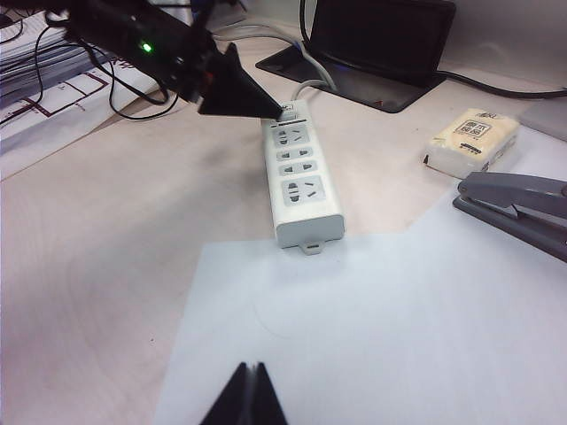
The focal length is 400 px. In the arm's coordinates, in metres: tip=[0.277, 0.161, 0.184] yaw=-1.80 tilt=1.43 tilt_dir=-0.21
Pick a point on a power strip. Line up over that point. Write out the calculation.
Power strip: pixel (306, 208)
Going straight down, the gripper lands: below the image
Gap right in the image ≈ 0.005 m
Gap up in the image ≈ 0.199 m
Image right, in the arm's axes = (cos(yaw), sin(yaw)) = (cos(-1.80), sin(-1.80)) = (-0.227, -0.974)
Image up, in the arm's axes = (-sin(yaw), cos(yaw)) = (0.974, -0.227)
Move = gap right × image right + gap up × image up = 0.005 × (-0.227, -0.974) + 0.199 × (0.974, -0.227) = (0.193, -0.050) m
Target = tip + move = (0.277, 0.161) + (0.193, -0.050) = (0.470, 0.111) m
Distance to move = √(0.193² + (-0.050)²) = 0.199 m
Lined up already (within 0.02 m)? 0.199 ≥ 0.02, so no
